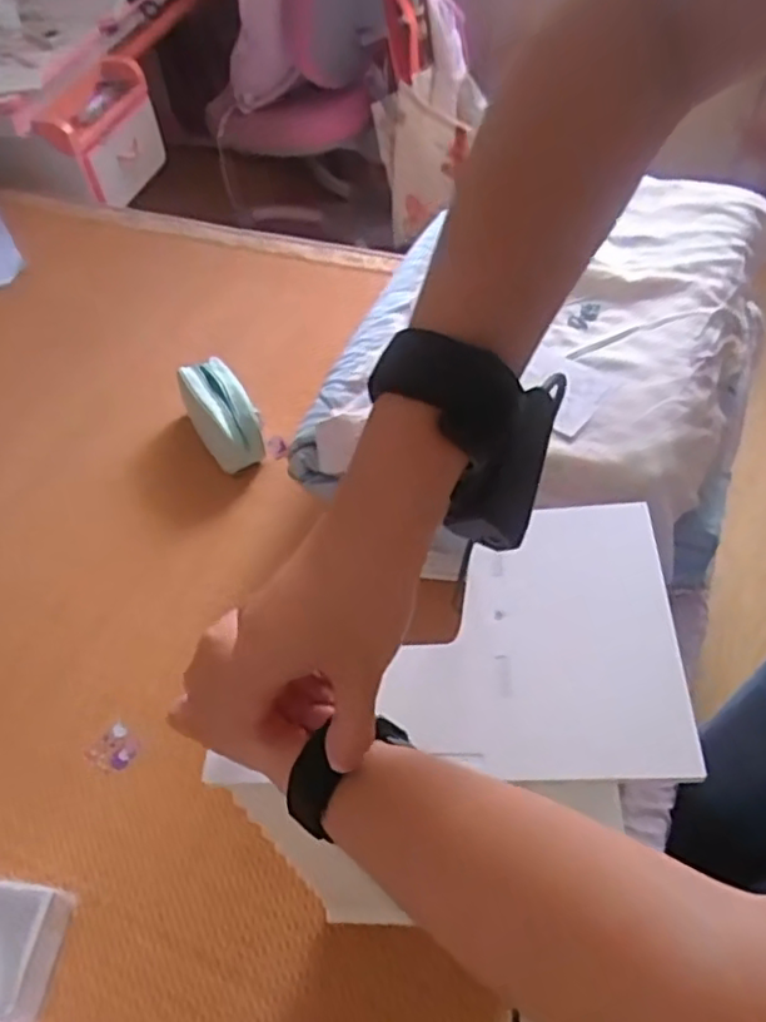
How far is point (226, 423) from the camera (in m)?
1.070
